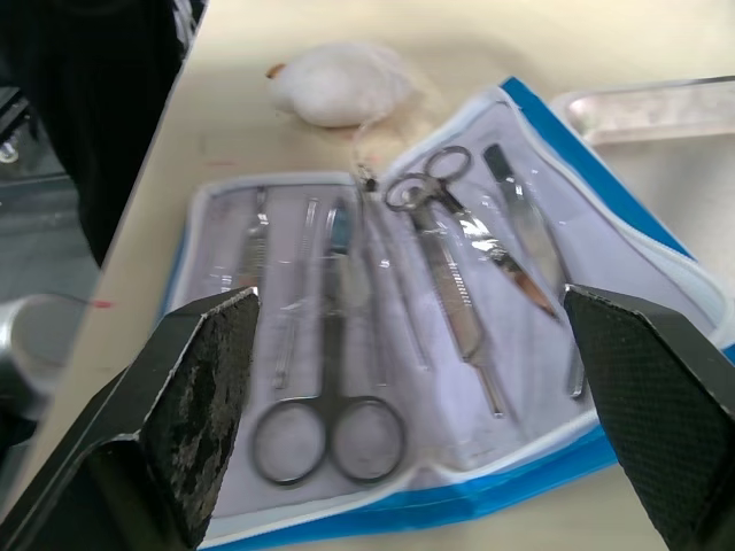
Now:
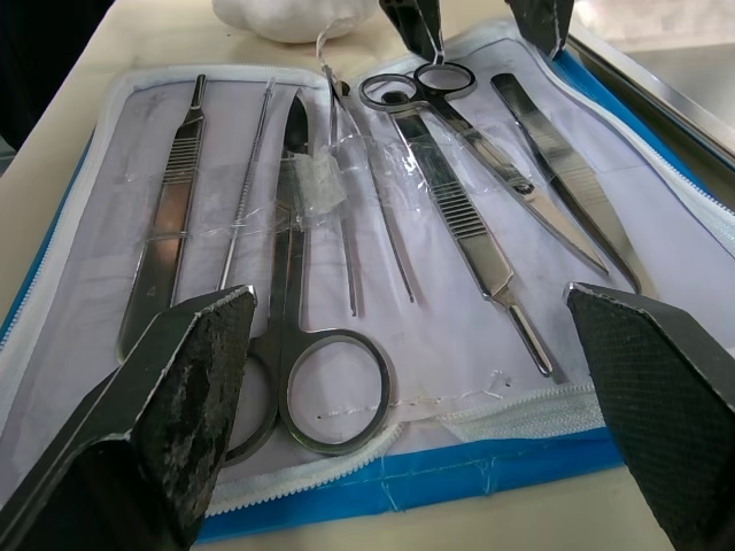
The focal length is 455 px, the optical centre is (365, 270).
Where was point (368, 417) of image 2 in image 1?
[392, 461]
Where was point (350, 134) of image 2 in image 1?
[380, 234]
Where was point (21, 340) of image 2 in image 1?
hidden
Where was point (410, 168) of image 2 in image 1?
[426, 265]
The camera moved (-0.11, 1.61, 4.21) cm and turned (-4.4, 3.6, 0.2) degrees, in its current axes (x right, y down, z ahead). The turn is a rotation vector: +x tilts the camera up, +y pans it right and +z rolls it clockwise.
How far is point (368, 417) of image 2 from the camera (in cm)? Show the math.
Match in image 1: (392, 461)
Lens distortion: small
Corrected for the turn = (392, 461) rotated by (4.4, -3.6, -0.2) degrees = (364, 421)
Disparity in x = 364 − 368 = -4 px, too small to triangulate
Depth ≈ 9.2 cm
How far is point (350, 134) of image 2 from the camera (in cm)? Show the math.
Match in image 1: (380, 234)
Lens distortion: small
Corrected for the turn = (380, 234) rotated by (4.4, -3.6, -0.2) degrees = (351, 199)
Disparity in y = 199 − 134 = 65 px
Pixels from centre = 199 − 270 = -71 px
Depth = (focal length × move down − pixels from centre × move ahead) ÷ disparity = (455 × 1.61 − (-71) × 4.21) ÷ 65 = (732.55 − (-298.91)) ÷ 65 = 1031.46 ÷ 65 = 15.9 cm
